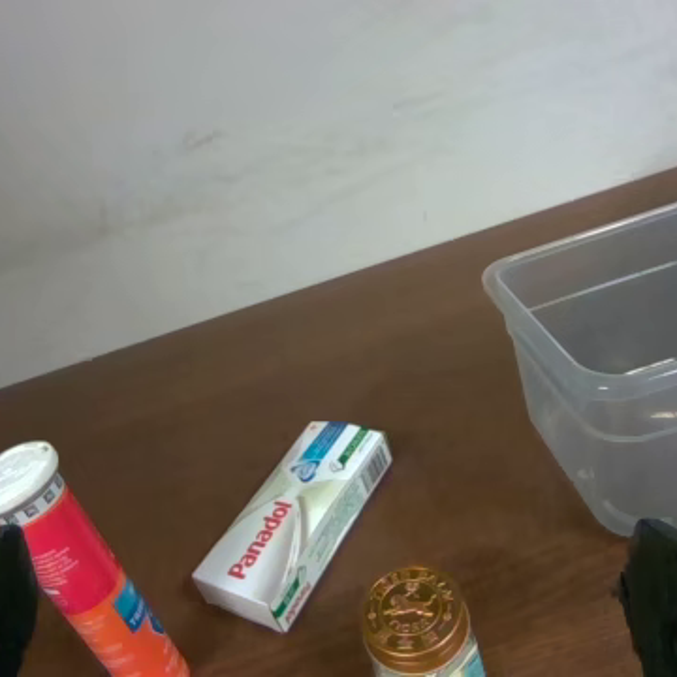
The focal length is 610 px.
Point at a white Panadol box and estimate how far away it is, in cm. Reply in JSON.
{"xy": [298, 521], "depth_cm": 30.6}
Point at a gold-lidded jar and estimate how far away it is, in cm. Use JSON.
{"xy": [422, 621], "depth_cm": 21.0}
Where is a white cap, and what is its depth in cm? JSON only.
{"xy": [10, 478], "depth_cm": 20.2}
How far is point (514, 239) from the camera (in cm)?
58.1
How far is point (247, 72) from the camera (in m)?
0.530
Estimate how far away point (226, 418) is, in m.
0.459
